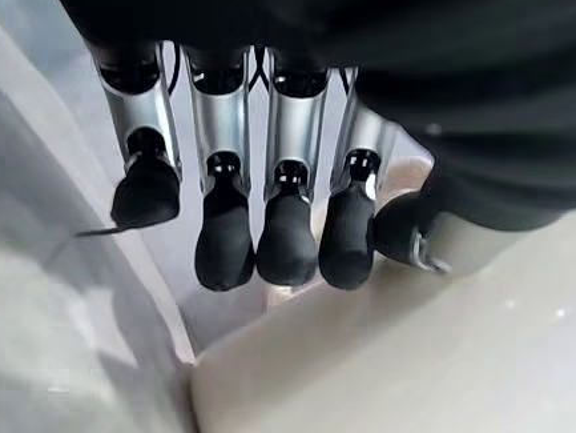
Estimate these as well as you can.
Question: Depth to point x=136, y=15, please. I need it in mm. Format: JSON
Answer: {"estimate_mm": 71}

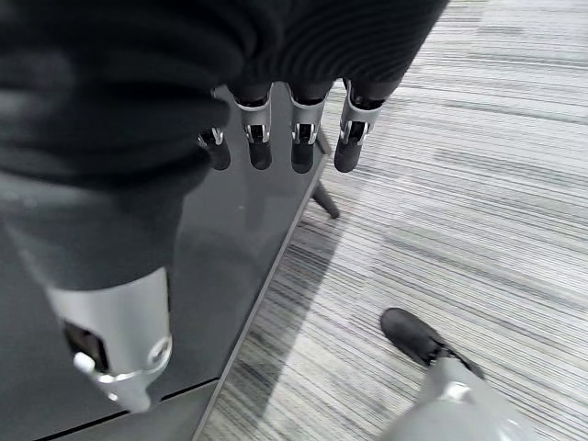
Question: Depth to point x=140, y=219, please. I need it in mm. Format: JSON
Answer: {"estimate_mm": 63}

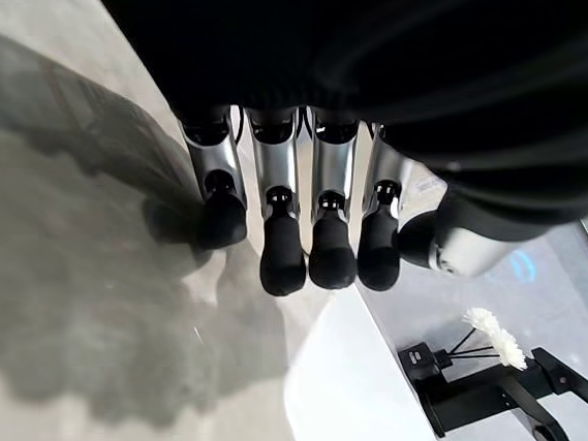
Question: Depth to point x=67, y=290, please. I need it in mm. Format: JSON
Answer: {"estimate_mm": 82}

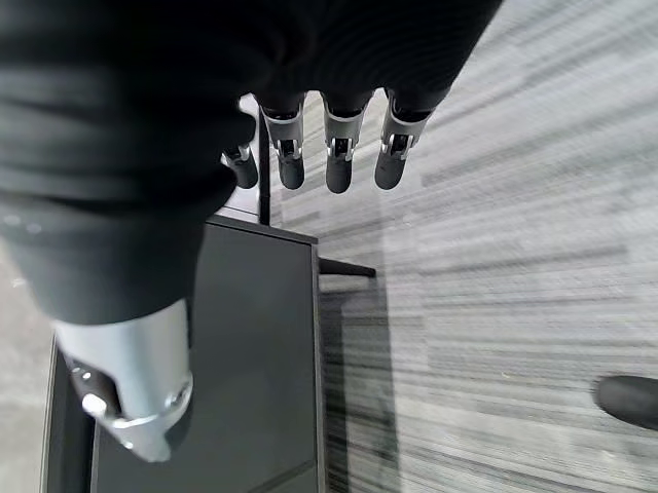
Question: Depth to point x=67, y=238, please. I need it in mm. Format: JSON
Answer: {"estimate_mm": 53}

